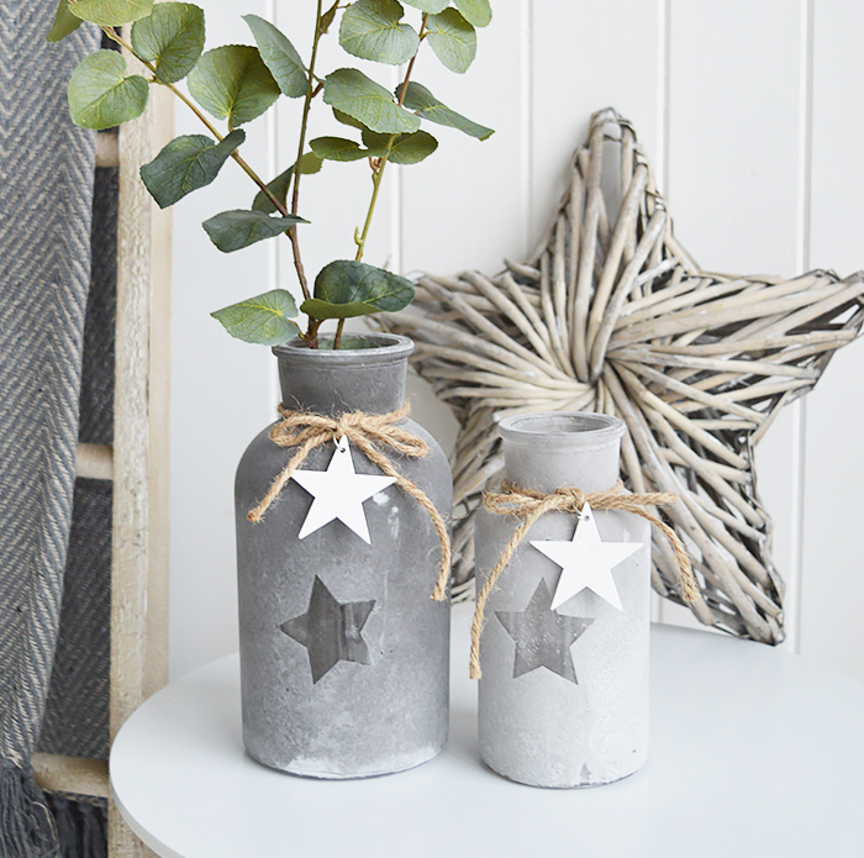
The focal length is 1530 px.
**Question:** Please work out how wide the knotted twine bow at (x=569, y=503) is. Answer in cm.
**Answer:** around 8.6 cm

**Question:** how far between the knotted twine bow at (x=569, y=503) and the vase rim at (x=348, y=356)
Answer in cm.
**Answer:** around 11.9 cm

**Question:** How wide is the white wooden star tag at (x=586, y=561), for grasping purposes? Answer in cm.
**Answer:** around 4.7 cm

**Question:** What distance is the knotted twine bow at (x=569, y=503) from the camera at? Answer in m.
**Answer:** around 0.687 m

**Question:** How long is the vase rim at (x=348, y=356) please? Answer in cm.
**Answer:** around 6.3 cm

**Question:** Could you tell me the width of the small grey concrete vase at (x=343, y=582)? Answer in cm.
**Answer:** around 8.8 cm

